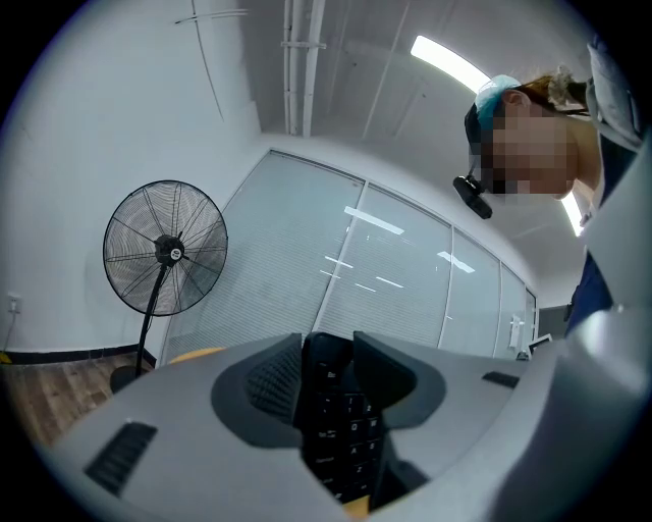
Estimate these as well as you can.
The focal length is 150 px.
Input: How far away does pixel x=197, y=221 sit from the point where this was shot?
1: 75.7 centimetres
2: 138.0 centimetres
Output: 1: 75.7 centimetres
Input: Relative to the camera, is pixel x=456, y=223 farther off than pixel x=339, y=323?
1: No
2: Yes
Output: 2: Yes
Input: Kindly provide the distance between pixel x=197, y=221 and pixel x=333, y=190.
1: 381.9 centimetres
2: 109.4 centimetres
3: 204.4 centimetres
Output: 2: 109.4 centimetres
Input: how far is it pixel x=456, y=223 to pixel x=339, y=323
1: 87.7 centimetres
2: 171.5 centimetres
3: 335.4 centimetres
4: 44.9 centimetres
Output: 2: 171.5 centimetres
